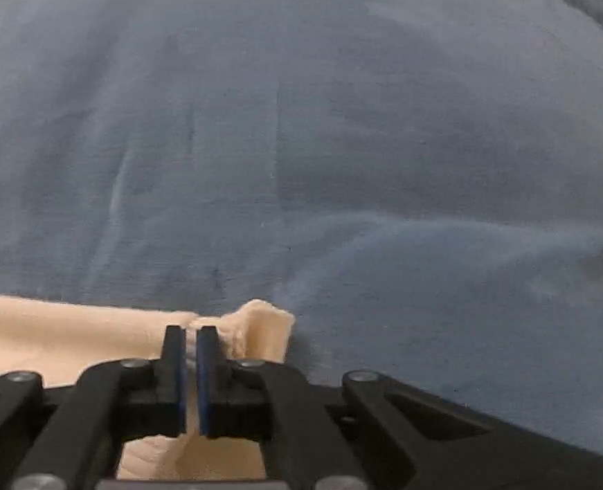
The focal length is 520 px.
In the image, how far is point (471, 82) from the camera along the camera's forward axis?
0.246 meters

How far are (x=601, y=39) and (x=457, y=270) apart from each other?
281 millimetres

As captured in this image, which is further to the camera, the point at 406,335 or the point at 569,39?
the point at 569,39

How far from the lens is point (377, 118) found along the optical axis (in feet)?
0.756

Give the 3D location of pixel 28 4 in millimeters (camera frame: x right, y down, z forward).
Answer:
(-223, -205, 353)

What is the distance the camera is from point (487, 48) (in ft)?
0.874

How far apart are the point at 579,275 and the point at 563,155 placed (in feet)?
0.247

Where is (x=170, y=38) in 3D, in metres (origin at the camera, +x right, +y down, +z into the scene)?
(-0.076, -0.126, 0.287)

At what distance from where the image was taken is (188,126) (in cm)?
23.6

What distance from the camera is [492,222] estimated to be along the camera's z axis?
198 millimetres

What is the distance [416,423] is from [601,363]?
11.1 cm

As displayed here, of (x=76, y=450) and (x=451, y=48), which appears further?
(x=451, y=48)

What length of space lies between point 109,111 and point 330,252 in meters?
0.144

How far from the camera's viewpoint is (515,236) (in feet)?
0.623

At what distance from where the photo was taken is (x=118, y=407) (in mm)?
85

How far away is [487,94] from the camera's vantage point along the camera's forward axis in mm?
242

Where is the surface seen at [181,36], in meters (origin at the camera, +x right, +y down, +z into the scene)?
(-0.069, -0.127, 0.287)

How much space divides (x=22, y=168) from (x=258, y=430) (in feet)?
0.658

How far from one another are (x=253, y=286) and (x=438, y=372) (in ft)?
0.233

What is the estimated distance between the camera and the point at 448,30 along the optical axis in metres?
0.272

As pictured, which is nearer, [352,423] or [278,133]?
[352,423]

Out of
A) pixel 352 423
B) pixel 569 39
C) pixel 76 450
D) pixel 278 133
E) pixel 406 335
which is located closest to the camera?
pixel 76 450

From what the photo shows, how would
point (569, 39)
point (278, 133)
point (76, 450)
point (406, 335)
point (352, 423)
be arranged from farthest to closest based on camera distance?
1. point (569, 39)
2. point (278, 133)
3. point (406, 335)
4. point (352, 423)
5. point (76, 450)
